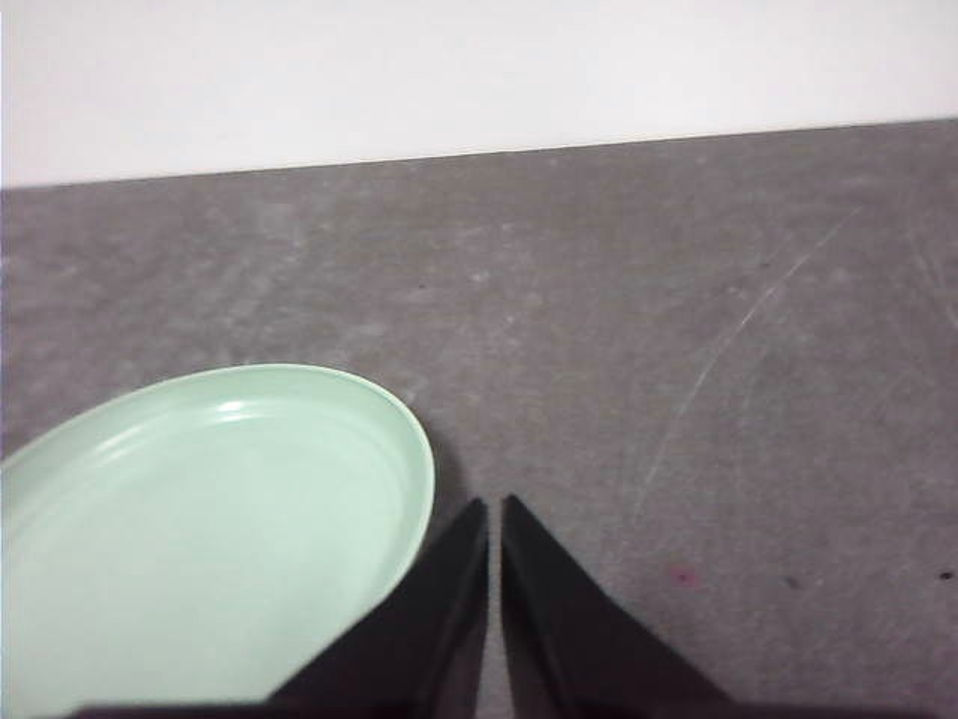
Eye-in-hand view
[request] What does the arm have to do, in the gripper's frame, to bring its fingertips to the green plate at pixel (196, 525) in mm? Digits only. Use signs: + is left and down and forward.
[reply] (127, 100, 141)
